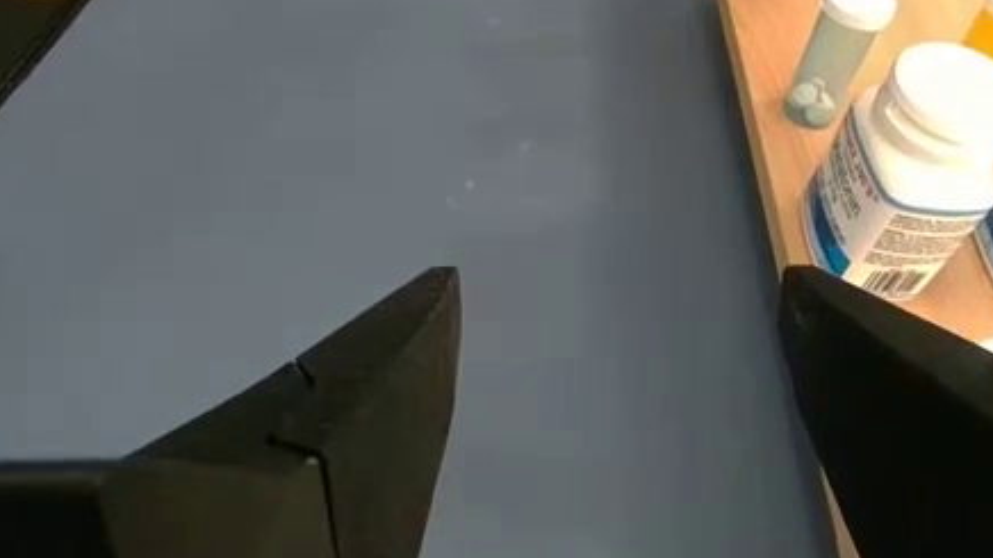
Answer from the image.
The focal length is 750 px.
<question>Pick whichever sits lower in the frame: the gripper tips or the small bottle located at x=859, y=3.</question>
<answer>The gripper tips.</answer>
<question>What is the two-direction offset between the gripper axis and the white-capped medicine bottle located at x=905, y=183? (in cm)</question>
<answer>Right by 9.0 cm / down by 2.3 cm.</answer>
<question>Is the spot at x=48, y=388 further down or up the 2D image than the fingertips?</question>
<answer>Down.</answer>
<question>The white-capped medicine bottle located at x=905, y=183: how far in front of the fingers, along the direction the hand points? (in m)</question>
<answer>0.110 m.</answer>
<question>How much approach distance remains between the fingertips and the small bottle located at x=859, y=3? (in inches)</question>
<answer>7.2 in.</answer>
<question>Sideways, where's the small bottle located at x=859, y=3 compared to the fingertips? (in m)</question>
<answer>Right by 0.097 m.</answer>
